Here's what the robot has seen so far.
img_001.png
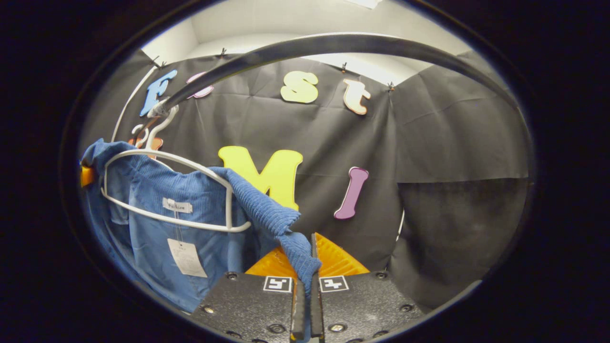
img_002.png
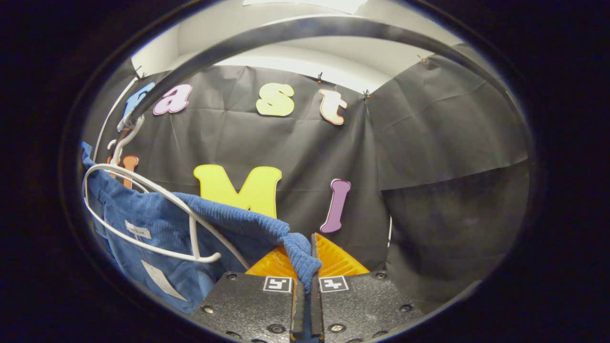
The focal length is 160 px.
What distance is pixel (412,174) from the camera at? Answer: 570 mm
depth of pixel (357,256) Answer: 657 mm
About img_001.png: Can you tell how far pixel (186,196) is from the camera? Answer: 144 mm
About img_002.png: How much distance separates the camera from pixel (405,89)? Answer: 632 mm
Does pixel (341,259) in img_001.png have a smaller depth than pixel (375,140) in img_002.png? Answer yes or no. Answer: yes
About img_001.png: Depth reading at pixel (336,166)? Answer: 670 mm
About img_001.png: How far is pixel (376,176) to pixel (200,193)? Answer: 760 mm
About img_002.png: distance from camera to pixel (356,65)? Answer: 1828 mm
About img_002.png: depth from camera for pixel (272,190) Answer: 568 mm
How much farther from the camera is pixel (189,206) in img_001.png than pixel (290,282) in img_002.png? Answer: 81 mm
